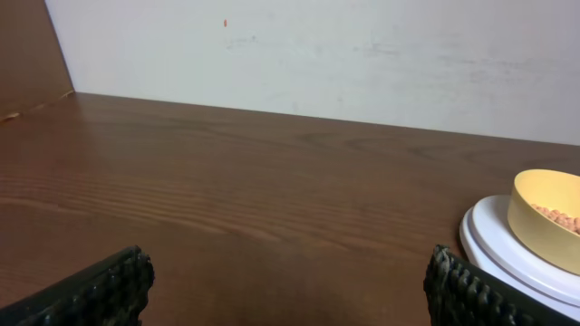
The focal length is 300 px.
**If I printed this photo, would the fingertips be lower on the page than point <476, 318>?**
No.

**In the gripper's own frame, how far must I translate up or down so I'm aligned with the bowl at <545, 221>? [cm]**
The gripper should go 8.3 centimetres down.

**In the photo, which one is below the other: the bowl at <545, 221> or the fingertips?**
The fingertips appear below the bowl at <545, 221> in the photo.

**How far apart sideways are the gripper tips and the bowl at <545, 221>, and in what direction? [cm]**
21.7 centimetres right, roughly.

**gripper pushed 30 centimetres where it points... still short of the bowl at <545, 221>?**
no

